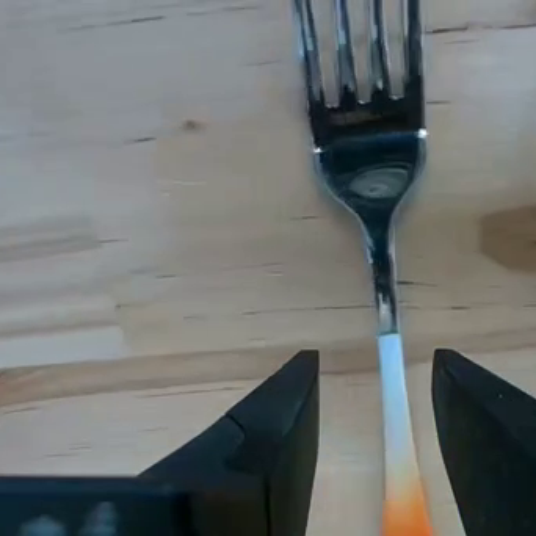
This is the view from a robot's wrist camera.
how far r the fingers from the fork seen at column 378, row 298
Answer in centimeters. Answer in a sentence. From the end effector fingertips to the fork seen at column 378, row 298 it is 2.6 centimetres.
